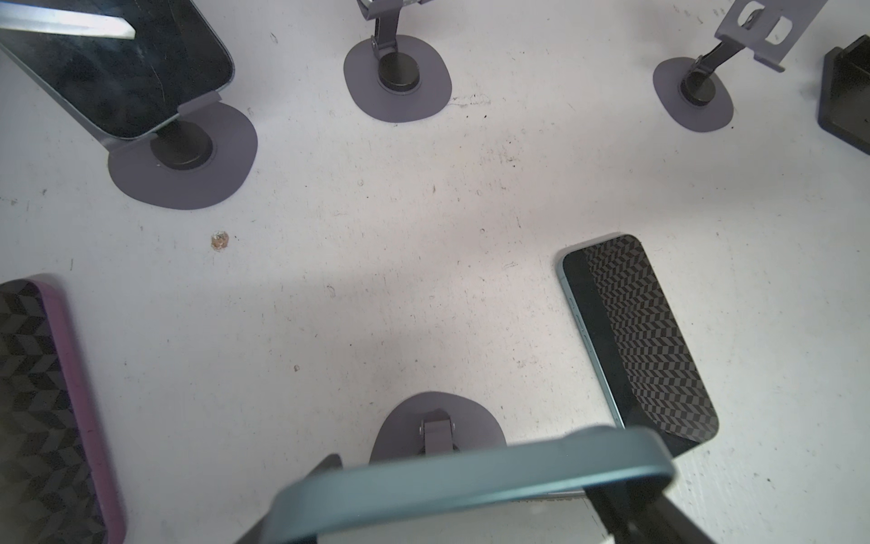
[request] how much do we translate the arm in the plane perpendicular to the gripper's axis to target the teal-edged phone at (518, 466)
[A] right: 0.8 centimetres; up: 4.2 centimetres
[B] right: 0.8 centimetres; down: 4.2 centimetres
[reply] [A] right: 0.8 centimetres; up: 4.2 centimetres
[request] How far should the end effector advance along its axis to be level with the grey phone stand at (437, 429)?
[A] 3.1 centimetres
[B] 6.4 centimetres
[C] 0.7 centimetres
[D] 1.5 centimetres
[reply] [B] 6.4 centimetres
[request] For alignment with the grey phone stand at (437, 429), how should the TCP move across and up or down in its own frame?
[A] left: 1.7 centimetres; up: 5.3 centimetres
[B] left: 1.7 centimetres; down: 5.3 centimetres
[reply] [B] left: 1.7 centimetres; down: 5.3 centimetres
